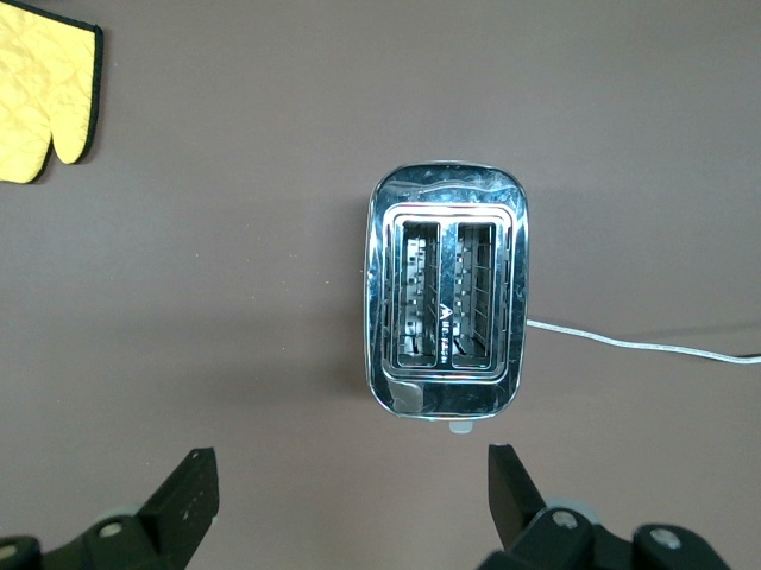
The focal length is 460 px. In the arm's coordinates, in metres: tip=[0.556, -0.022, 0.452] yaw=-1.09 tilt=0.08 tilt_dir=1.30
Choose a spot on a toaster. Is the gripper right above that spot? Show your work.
Toaster: at (450, 306)
Spot straight below the gripper: (386, 330)
Offset right in the image ≈ 0.061 m
Offset up in the image ≈ 0.022 m
Image right, in the arm's axes = (cos(yaw), sin(yaw)) = (cos(-1.09), sin(-1.09)) = (0.462, -0.887)
Image up, in the arm's axes = (-sin(yaw), cos(yaw)) = (0.887, 0.462)
Move = offset right × image right + offset up × image up = 0.061 × (0.462, -0.887) + 0.022 × (0.887, 0.462) = (0.048, -0.044) m
Goal = tip + move = (0.556, -0.022) + (0.048, -0.044) = (0.604, -0.066) m
Distance to move = √(0.048² + (-0.044)²) = 0.065 m
Lined up (within 0.02 m)? 0.065 ≥ 0.02, so no
